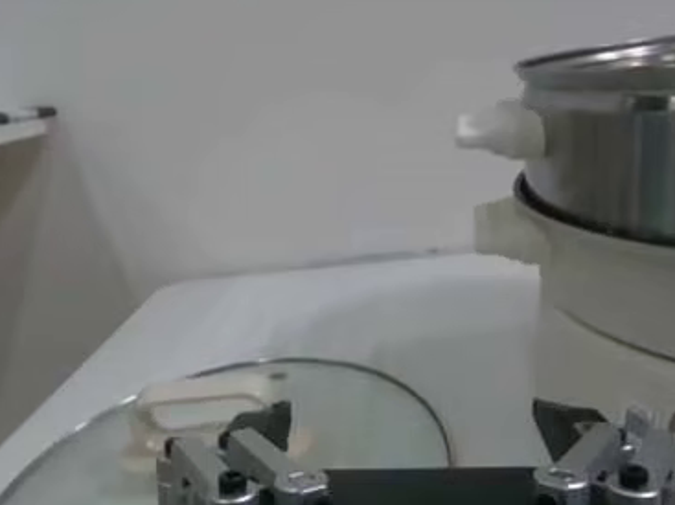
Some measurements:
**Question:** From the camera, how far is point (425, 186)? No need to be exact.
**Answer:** Close to 72 centimetres.

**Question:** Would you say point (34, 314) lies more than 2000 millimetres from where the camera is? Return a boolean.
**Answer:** false

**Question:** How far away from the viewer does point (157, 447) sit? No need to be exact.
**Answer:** It's about 39 centimetres away.

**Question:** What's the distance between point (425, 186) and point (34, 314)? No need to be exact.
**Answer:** My estimate is 57 centimetres.

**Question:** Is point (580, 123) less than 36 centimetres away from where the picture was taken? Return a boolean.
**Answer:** true

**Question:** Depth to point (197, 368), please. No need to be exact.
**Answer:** Looks like 56 centimetres.

